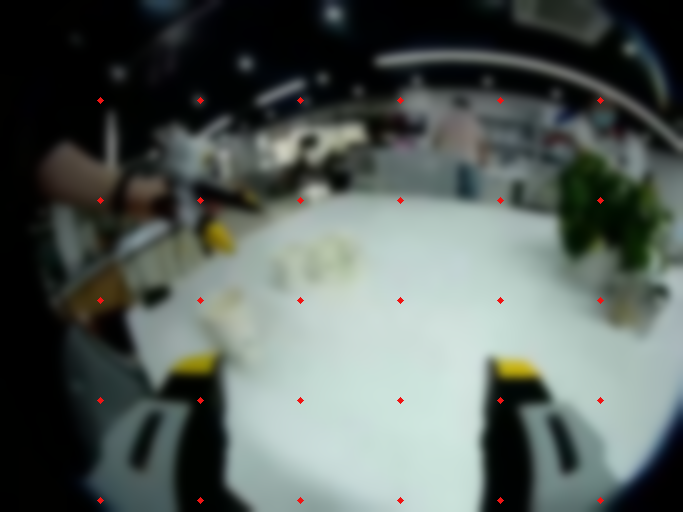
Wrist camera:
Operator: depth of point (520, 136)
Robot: Approx. 3.19 m.
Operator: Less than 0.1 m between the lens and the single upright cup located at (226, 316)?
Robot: No.
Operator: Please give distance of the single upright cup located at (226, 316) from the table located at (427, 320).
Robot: Approx. 0.29 m.
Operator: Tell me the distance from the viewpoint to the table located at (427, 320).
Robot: Approx. 0.34 m.
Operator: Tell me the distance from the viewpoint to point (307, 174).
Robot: Approx. 5.52 m.
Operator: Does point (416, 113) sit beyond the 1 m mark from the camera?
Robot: Yes.
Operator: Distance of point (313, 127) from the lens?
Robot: Approx. 5.21 m.
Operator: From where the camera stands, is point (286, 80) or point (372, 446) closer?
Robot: Point (372, 446).
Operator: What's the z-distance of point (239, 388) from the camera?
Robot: Approx. 0.24 m.
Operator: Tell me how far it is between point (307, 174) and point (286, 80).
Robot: Approx. 2.56 m.
